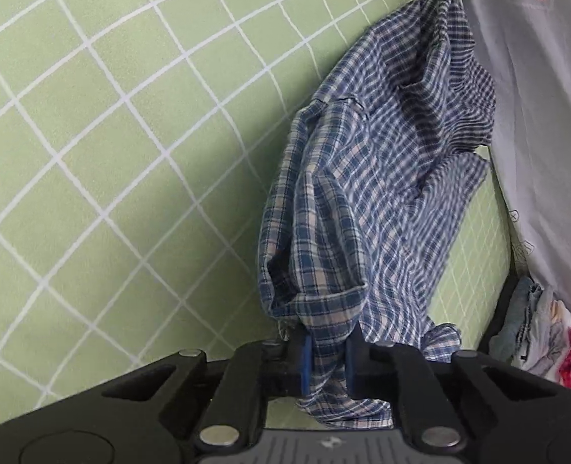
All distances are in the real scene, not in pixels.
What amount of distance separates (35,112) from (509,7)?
56.0 centimetres

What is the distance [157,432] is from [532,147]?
68.1 cm

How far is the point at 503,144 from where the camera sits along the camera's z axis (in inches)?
22.65

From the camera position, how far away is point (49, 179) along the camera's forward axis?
0.19 metres

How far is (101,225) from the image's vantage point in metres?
0.22

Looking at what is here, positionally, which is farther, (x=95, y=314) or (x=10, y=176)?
(x=95, y=314)

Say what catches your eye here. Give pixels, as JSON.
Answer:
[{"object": "green grid sheet", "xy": [94, 113]}, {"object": "plaid shirt", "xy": [371, 194]}]

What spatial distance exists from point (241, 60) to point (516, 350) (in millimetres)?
685

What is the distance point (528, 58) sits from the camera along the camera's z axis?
1.410 feet

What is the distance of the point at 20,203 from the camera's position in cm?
18.0

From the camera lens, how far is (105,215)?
0.22 m

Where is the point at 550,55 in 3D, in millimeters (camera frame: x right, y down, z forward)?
(376, -264, 401)

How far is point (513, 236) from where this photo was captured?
709 millimetres

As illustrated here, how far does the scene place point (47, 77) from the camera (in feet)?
0.58

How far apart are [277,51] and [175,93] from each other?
10.1 cm

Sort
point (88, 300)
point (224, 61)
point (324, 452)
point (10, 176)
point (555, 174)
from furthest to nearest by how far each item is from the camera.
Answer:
point (555, 174), point (224, 61), point (88, 300), point (10, 176), point (324, 452)

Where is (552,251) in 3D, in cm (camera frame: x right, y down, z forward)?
(55.0, 3.9, 63.7)

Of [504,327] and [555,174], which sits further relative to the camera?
[504,327]
